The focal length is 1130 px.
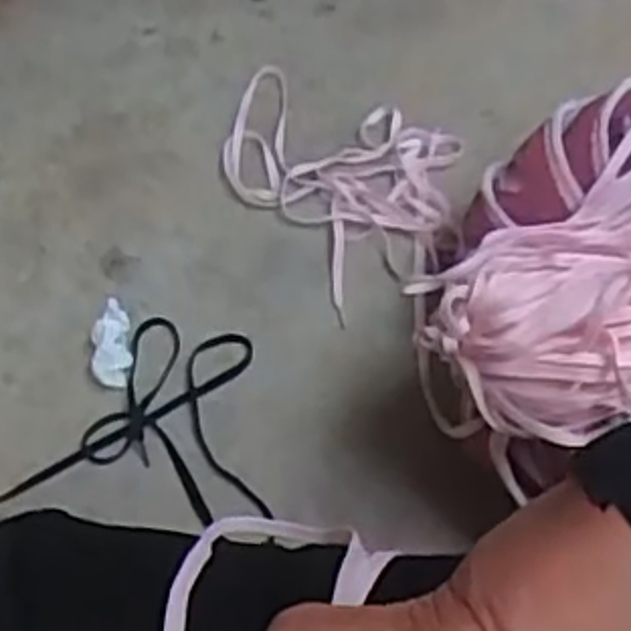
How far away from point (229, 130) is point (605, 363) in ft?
1.380

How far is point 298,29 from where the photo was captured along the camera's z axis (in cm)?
106.5

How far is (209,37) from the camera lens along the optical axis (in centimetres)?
104.3

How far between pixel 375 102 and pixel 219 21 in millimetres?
160

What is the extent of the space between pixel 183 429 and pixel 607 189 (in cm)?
33.1

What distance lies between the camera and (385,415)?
860 millimetres

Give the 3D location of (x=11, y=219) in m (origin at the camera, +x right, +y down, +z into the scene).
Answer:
(-0.253, -0.081, 0.939)

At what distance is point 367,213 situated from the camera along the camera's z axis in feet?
3.127

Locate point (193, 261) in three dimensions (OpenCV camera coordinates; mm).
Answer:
(-97, -42, 905)

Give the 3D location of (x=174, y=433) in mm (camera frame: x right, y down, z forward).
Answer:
(-104, 87, 832)

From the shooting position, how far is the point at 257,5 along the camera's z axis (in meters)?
1.074

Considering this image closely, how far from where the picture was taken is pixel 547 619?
321mm

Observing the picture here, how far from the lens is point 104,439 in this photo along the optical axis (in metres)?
0.828

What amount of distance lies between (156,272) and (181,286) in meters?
0.023

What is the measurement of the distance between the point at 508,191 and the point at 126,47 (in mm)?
390

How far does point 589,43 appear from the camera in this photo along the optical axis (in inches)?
43.77

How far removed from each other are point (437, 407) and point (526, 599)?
51.6cm

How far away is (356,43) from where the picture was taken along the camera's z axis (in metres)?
1.057
